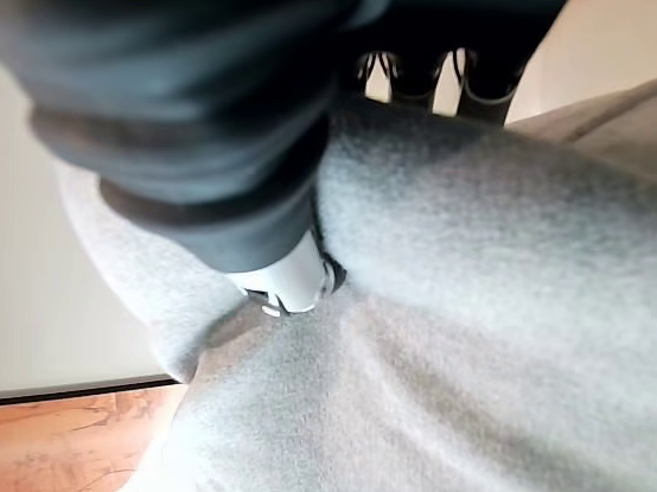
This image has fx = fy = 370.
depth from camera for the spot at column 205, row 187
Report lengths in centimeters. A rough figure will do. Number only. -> 7
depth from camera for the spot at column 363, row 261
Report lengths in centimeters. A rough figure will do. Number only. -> 10
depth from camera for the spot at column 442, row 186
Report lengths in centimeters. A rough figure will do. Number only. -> 8
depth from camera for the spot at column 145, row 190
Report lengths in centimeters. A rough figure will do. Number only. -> 7
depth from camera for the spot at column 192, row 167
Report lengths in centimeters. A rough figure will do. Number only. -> 6
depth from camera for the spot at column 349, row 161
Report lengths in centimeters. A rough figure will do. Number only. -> 9
